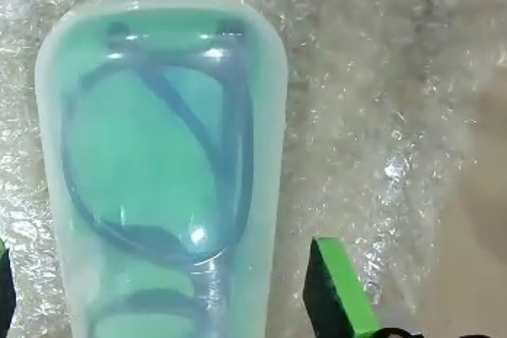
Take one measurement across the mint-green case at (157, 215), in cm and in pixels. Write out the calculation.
Physical size ≈ 6.4 cm
Edges: (51, 215), (276, 215)
Size in pixels = 276 - 51 = 225 px
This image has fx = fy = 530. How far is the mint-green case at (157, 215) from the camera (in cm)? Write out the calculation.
Depth = focal length · physical size / size in pixels = 530 · 6.4 / 225 = 15.1 cm
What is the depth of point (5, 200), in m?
0.158
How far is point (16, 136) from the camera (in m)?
0.151
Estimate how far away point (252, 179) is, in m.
0.141
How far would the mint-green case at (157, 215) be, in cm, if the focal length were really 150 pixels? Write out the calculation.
Depth = focal length · physical size / size in pixels = 150 · 6.4 / 225 = 4.3 cm
